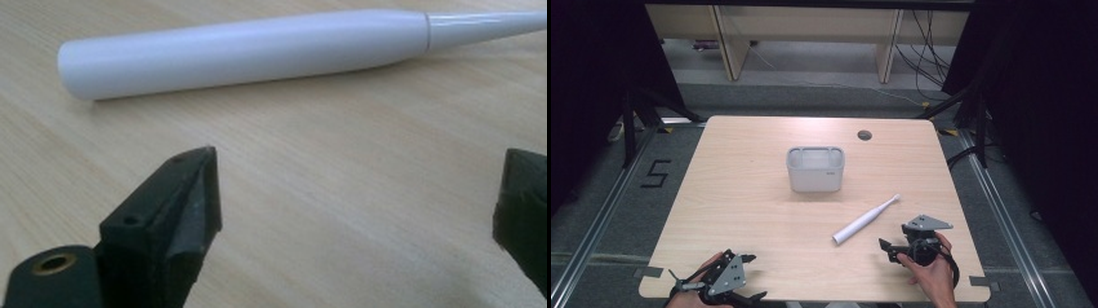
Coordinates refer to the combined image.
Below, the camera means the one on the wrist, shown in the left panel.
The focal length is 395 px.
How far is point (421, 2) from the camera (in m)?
0.191
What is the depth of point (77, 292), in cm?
5.5
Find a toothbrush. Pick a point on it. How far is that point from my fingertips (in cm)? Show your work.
Where the fingertips would meet: at (352, 165), depth ≈ 11.2 cm
Toothbrush: at (283, 47), depth ≈ 16.0 cm
Forward = object depth - fingertip depth = 16.0 - 11.2 = 4.8 cm
Right of the fingertips ≈ -2.4 cm
Down from the fingertips ≈ -4.5 cm
Total distance = √(forward² + right² + down²) = √(4.8² + (-2.4)² + (-4.5)²) = 7.0 cm
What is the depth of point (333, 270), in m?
0.129
